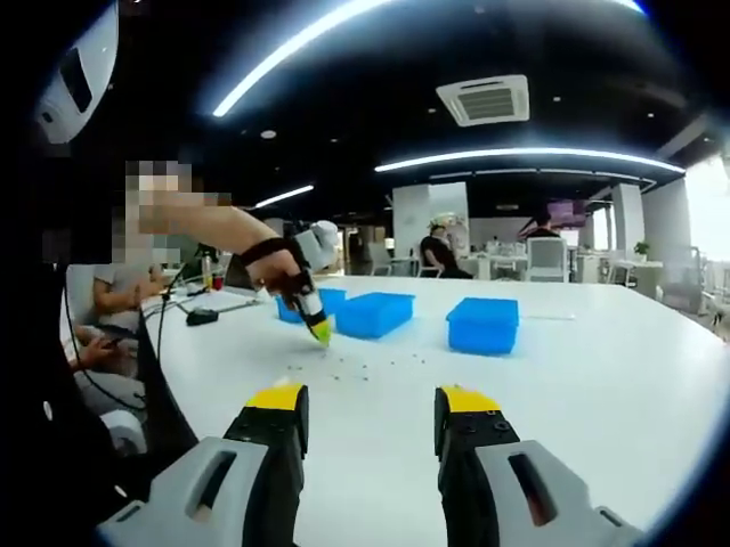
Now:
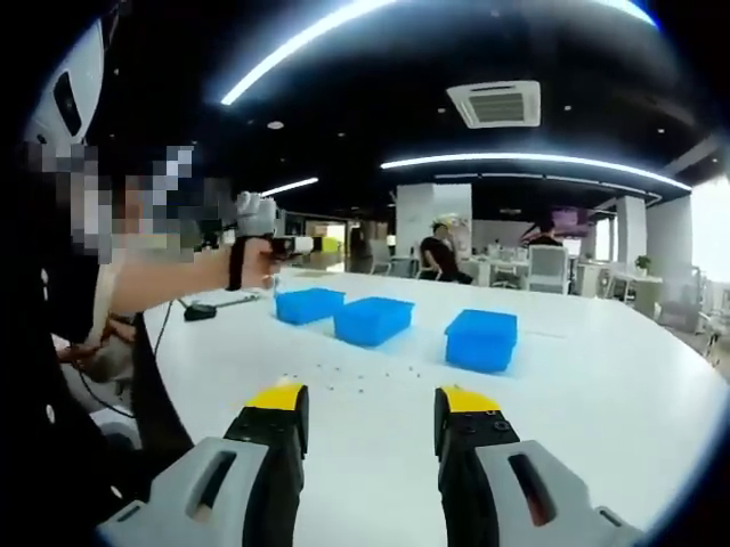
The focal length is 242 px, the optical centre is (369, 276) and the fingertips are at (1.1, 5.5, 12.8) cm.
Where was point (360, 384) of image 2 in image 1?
[365, 373]
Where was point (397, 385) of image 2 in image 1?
[401, 372]
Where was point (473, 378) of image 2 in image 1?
[478, 364]
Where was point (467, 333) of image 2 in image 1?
[469, 319]
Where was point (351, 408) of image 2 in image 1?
[355, 398]
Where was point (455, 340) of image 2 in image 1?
[457, 325]
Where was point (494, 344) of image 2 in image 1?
[496, 329]
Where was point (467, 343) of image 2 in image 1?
[469, 329]
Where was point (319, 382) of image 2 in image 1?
[324, 372]
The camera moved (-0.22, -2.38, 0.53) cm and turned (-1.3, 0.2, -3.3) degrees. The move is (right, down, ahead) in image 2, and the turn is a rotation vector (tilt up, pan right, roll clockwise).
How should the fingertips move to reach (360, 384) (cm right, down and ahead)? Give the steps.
In image 1: (365, 373)
Lens distortion: too large to triangulate
Depth ≈ 30.9 cm
Right of the camera ≈ -1.2 cm
Down from the camera ≈ 14.9 cm
From the fingertips = (right, down, depth) − fingertips = (-1.2, 14.9, 30.9) − (1.1, 5.5, 12.8) = (-2.3, 9.4, 18.1) cm
Between the fingers? no
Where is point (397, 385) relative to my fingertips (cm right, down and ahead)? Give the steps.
In image 1: (401, 372)
Lens distortion: too large to triangulate
Depth ≈ 30.8 cm
Right of the camera ≈ 3.8 cm
Down from the camera ≈ 15.1 cm
From the fingertips = (right, down, depth) − fingertips = (3.8, 15.1, 30.8) − (1.1, 5.5, 12.8) = (2.7, 9.6, 18.0) cm
Between the fingers? no
